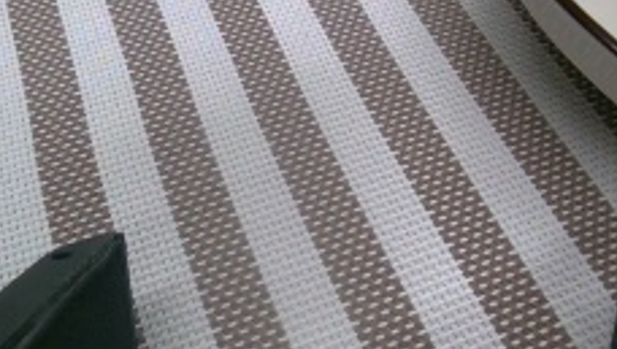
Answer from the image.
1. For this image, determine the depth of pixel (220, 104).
around 0.128m
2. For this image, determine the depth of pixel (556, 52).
around 0.136m
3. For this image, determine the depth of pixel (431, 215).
around 0.112m
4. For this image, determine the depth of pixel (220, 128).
around 0.124m
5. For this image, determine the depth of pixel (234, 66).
around 0.134m
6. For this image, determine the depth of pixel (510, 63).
around 0.134m
